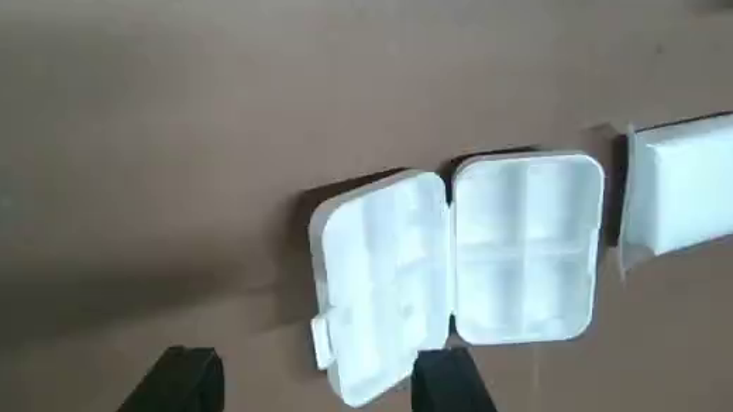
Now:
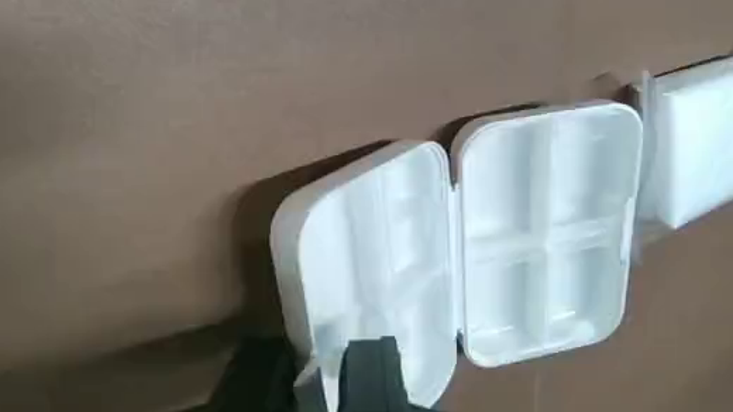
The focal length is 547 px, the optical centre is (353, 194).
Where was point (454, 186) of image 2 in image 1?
[450, 206]
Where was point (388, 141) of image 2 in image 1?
[402, 169]
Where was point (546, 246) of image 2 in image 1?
[524, 258]
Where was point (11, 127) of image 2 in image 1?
[163, 151]
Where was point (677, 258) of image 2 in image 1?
[682, 284]
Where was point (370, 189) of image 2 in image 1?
[381, 202]
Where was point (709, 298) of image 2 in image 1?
[725, 326]
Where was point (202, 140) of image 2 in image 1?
[271, 163]
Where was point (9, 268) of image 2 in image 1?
[154, 231]
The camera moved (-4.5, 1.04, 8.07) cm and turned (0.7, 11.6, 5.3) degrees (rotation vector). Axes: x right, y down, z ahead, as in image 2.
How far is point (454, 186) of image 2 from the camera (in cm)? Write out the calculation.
Same point in image 1: (450, 206)
Lens distortion: small
Corrected for the turn = (450, 206) rotated by (-0.7, -11.6, -5.3) degrees = (339, 209)
Parallax in x = 339 - 454 = -115 px
Pixels from centre = 339 - 353 = -14 px
Depth = (focal length * move right - pixels from centre * move ahead) / parallax = (547 * (-4.5) - (-14) * 8.07) / (-115) = (-2461.5 - (-112.98)) / (-115) = -2348.52 / (-115) = 20.4 cm
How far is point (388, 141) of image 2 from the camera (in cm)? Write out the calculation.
Same point in image 1: (402, 169)
Lens distortion: small
Corrected for the turn = (402, 169) rotated by (-0.7, -11.6, -5.3) degrees = (289, 176)
Parallax in x = 289 - 388 = -99 px
Pixels from centre = 289 - 353 = -64 px
Depth = (focal length * move right - pixels from centre * move ahead) / parallax = (547 * (-4.5) - (-64) * 8.07) / (-99) = (-2461.5 - (-516.48)) / (-99) = -1945.02 / (-99) = 19.6 cm
